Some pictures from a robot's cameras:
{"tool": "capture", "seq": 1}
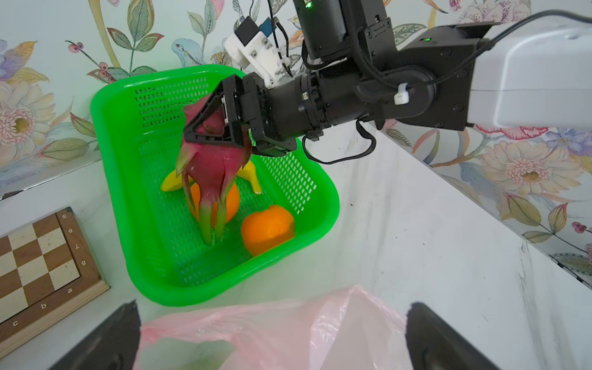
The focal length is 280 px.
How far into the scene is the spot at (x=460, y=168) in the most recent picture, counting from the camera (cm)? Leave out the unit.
63.3
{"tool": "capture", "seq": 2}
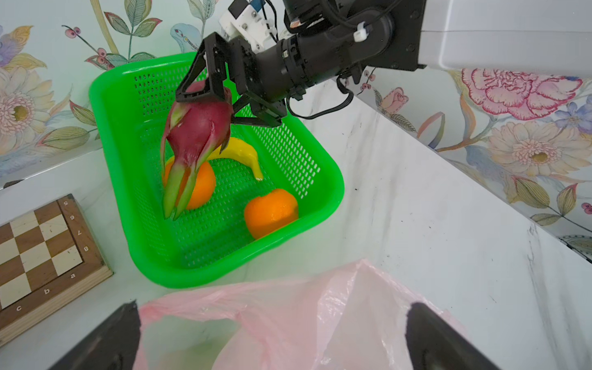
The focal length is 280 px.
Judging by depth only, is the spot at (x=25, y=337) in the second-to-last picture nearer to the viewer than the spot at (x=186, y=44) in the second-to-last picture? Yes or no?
Yes.
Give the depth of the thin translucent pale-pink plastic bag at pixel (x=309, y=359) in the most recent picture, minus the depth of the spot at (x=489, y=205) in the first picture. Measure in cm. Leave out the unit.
-45.8
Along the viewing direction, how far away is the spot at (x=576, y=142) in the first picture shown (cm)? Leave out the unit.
48.4
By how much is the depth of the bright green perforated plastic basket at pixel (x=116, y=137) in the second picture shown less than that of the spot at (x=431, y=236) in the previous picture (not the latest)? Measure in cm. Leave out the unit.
13.6
